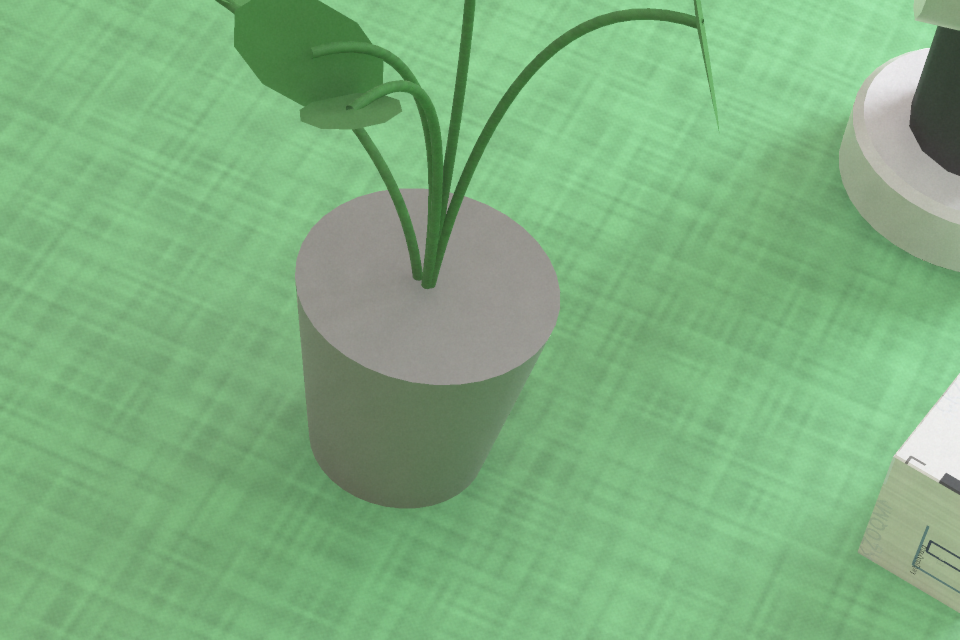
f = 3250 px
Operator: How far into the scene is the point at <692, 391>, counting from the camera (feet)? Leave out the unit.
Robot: 4.4
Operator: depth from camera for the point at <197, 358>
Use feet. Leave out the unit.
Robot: 4.3
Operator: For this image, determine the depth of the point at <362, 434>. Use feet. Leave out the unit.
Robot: 4.1
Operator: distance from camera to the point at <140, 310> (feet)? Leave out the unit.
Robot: 4.4
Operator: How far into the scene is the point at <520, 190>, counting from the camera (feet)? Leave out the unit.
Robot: 4.6
